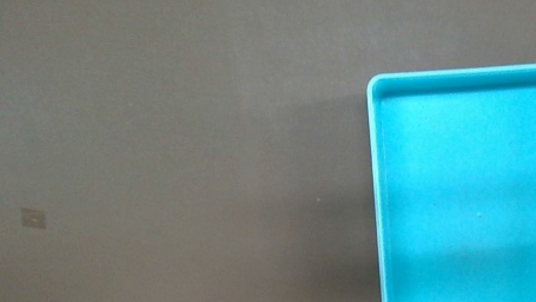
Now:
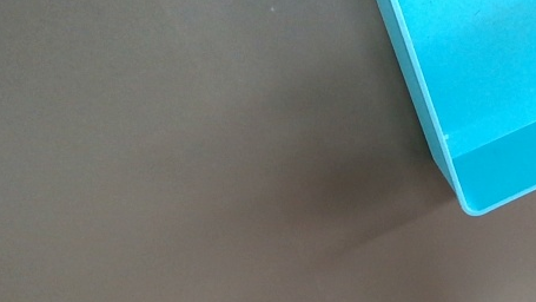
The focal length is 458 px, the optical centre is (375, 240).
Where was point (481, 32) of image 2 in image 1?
[450, 259]
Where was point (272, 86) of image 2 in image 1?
[299, 244]
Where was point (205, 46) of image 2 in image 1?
[266, 207]
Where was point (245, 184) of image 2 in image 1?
[256, 298]
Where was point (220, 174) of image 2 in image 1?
[243, 285]
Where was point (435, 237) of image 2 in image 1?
out of view
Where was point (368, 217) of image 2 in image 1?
out of view
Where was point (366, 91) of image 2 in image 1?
[360, 269]
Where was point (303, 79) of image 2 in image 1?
[320, 247]
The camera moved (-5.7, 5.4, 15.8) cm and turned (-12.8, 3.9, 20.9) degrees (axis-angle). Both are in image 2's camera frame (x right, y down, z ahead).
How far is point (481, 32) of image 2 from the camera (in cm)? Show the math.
In image 1: (450, 259)
Lens distortion: small
Corrected for the turn = (450, 259) rotated by (12.8, -3.9, -20.9) degrees = (403, 135)
Disparity in y = 135 - 32 = 103 px
Pixels from centre = 135 - 240 = -105 px
Depth = (focal length · move down - pixels from centre · move ahead) / disparity = (458 · 5.4 - (-105) · 15.8) / 103 = (2473.2 - (-1659)) / 103 = 4132.2 / 103 = 40.1 cm
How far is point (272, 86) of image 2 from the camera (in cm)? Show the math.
In image 1: (299, 244)
Lens distortion: small
Corrected for the turn = (299, 244) rotated by (12.8, -3.9, -20.9) degrees = (253, 176)
Disparity in y = 176 - 86 = 90 px
Pixels from centre = 176 - 240 = -64 px
Depth = (focal length · move down - pixels from centre · move ahead) / disparity = (458 · 5.4 - (-64) · 15.8) / 90 = (2473.2 - (-1011.2)) / 90 = 3484.4 / 90 = 38.7 cm
